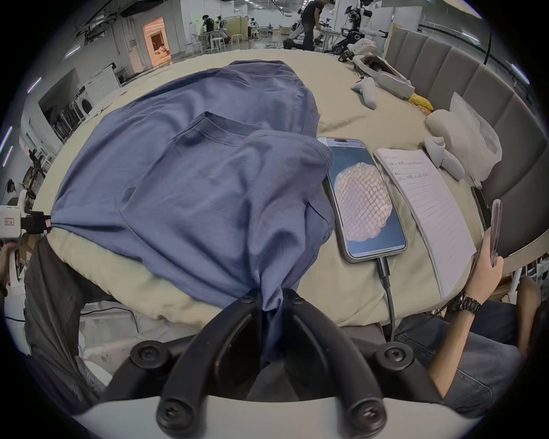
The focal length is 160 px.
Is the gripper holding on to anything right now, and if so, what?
Yes, a bit of blue fabric
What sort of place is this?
It looks like a big, bright indoor workspace with people and equipment in the background.
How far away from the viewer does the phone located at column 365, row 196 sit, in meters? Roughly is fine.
0.15m.
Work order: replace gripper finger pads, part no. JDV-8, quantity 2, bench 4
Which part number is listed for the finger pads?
JDV-8
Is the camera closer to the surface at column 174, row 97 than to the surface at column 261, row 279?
No.
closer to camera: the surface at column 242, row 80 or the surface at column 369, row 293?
The surface at column 369, row 293.
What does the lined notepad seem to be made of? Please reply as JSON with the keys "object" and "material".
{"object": "notepad", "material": "paper"}
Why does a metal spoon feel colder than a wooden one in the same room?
Metal conducts heat away from your hand faster than wood does, so it feels colder even at the same temperature.
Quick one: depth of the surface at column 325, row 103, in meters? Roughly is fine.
0.23m.
